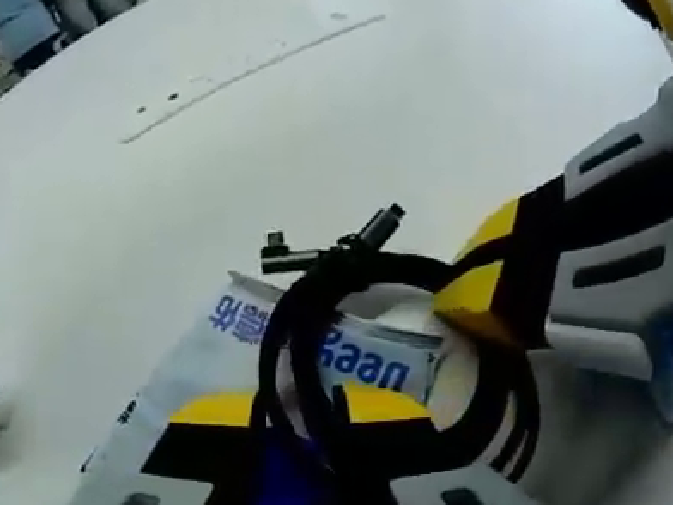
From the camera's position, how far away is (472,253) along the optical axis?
0.135 m

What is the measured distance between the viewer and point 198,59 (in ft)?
1.095

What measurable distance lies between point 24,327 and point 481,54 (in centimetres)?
42.3

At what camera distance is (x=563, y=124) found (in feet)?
0.705

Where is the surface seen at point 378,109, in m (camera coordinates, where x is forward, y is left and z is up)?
(0.241, -0.031, 0.099)

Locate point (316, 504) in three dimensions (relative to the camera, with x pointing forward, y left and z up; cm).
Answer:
(11.3, 0.4, -9.4)

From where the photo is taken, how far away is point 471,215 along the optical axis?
185mm

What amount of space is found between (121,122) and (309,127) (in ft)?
0.650

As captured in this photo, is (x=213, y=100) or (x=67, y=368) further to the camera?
(x=213, y=100)

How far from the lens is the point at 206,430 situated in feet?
0.255

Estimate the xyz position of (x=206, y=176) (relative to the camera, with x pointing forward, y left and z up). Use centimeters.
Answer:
(22.7, 8.5, 5.1)

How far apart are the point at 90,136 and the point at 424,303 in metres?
0.340

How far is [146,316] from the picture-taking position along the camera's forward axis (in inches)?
6.88

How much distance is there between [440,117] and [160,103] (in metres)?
0.248

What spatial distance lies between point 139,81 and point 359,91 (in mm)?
258

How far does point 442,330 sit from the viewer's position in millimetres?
144

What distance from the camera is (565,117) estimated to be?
21.9cm

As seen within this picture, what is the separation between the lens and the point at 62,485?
0.122 metres

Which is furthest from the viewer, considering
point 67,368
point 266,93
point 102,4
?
point 102,4

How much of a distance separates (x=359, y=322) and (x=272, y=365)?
38mm

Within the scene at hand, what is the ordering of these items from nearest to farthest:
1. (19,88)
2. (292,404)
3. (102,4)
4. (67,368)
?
(292,404) → (67,368) → (19,88) → (102,4)

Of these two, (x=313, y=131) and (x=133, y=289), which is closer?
(x=133, y=289)

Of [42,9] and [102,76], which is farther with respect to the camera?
[42,9]
